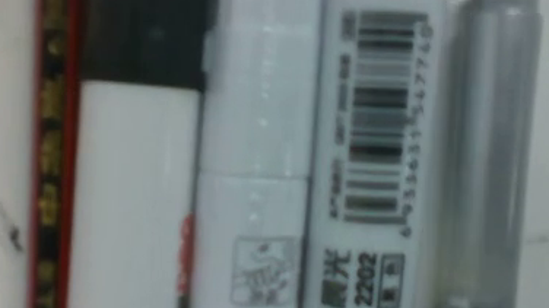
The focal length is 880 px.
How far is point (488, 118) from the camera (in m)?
0.114
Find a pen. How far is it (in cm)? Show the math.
Location: (491, 165)
Endpoints: (442, 180), (526, 188)
Span in the image = √((526 − 442)² + (188 − 180)²) = 84 px
True span ≈ 1.1 cm
Depth = focal length × true span ÷ span in the image = 880 × 1.1 ÷ 84 = 11.5 cm
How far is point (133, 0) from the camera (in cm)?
10.4
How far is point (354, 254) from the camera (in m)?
0.106
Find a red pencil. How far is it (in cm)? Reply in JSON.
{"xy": [54, 238], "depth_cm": 12.2}
